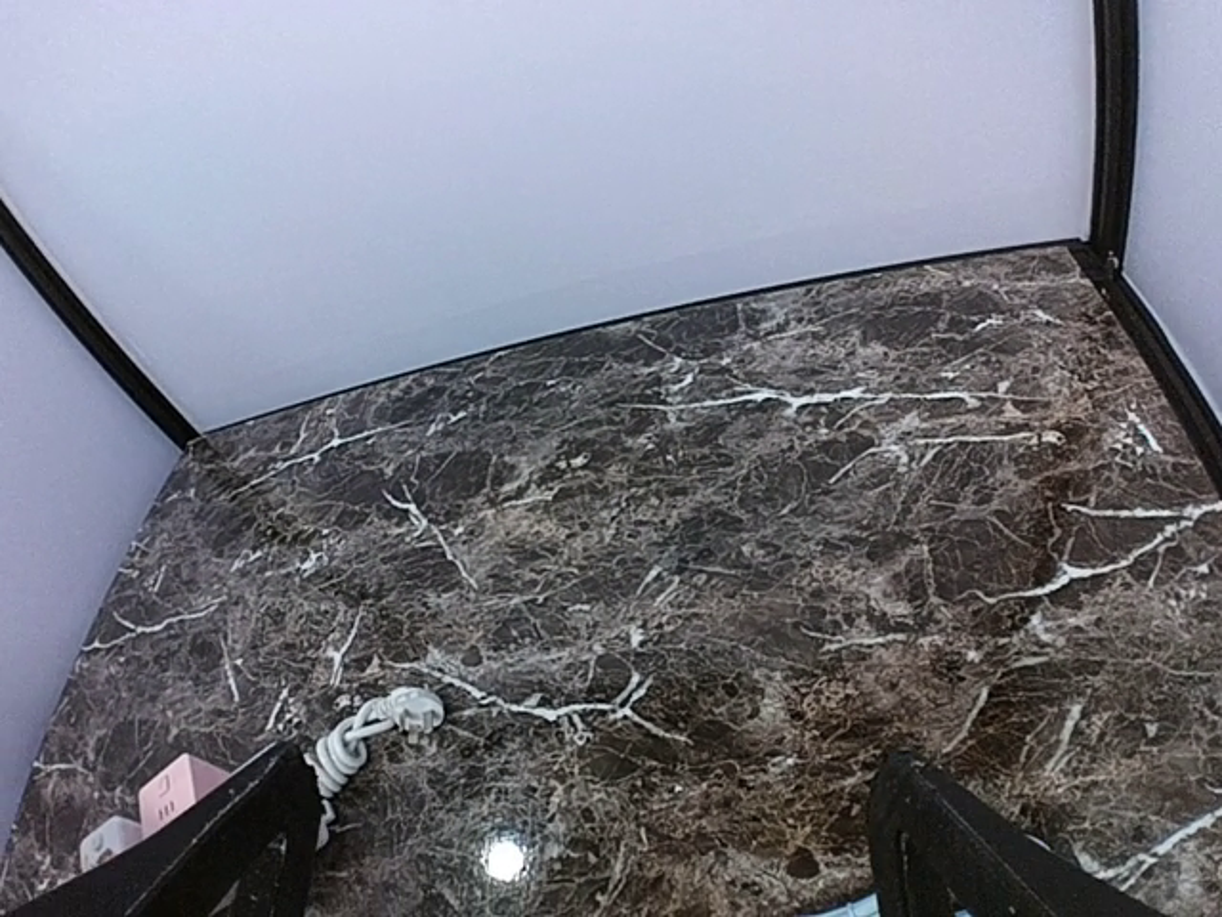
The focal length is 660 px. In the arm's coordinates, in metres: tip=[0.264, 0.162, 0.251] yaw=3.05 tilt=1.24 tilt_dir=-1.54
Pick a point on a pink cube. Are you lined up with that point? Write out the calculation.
Pink cube: pixel (188, 778)
Going straight down, the gripper lands at: (774, 902)
Gap right in the image ≈ -0.324 m
Gap up in the image ≈ 0.053 m
Image right, in the arm's axes = (cos(yaw), sin(yaw)) = (cos(3.05), sin(3.05)) = (-0.996, 0.091)
Image up, in the arm's axes = (-sin(yaw), cos(yaw)) = (-0.091, -0.996)
Move = gap right × image right + gap up × image up = -0.324 × (-0.996, 0.091) + 0.053 × (-0.091, -0.996) = (0.318, -0.082) m
Goal = tip + move = (0.264, 0.162) + (0.318, -0.082) = (0.582, 0.080) m
Distance to move = √(0.318² + (-0.082)²) = 0.328 m
Lined up (within 0.02 m)? 0.328 ≥ 0.02, so no
